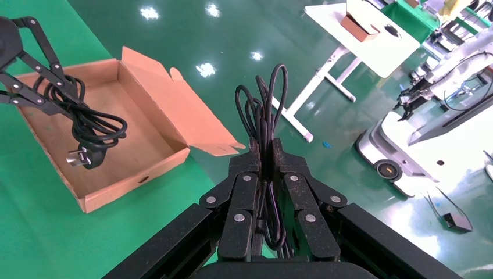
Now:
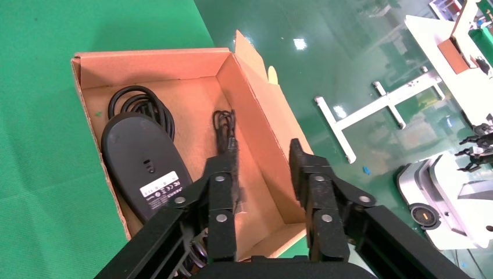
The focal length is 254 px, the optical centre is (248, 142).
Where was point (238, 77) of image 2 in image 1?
[127, 75]
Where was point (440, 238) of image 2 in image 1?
[408, 185]
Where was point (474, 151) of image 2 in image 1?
[402, 101]
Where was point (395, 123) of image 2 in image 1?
[345, 98]
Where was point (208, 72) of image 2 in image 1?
[108, 78]
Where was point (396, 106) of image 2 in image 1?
[342, 84]
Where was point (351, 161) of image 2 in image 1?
[309, 140]
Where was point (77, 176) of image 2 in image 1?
[24, 149]
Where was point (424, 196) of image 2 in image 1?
[381, 152]
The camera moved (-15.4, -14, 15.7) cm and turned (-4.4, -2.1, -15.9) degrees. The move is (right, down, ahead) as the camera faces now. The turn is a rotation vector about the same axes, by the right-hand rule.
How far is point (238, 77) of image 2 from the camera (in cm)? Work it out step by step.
Match in image 1: (127, 75)
Lens distortion: small
Corrected for the turn = (127, 75) rotated by (4.4, 2.1, 15.9) degrees = (161, 25)
Disparity in x = 161 - 238 = -77 px
Pixels from centre = 161 - 248 = -87 px
Depth = (focal length * move right - pixels from centre * move ahead) / disparity = (254 * (-15.4) - (-87) * 15.7) / (-77) = (-3911.6 - (-1365.9)) / (-77) = -2545.7 / (-77) = 33.1 cm
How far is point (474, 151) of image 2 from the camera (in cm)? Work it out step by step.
Match in image 1: (402, 101)
Lens distortion: small
Corrected for the turn = (402, 101) rotated by (4.4, 2.1, 15.9) degrees = (425, 127)
Disparity in x = 425 - 474 = -49 px
Pixels from centre = 425 - 248 = 177 px
Depth = (focal length * move right - pixels from centre * move ahead) / disparity = (254 * (-15.4) - 177 * 15.7) / (-49) = (-3911.6 - 2778.9) / (-49) = -6690.5 / (-49) = 136.5 cm
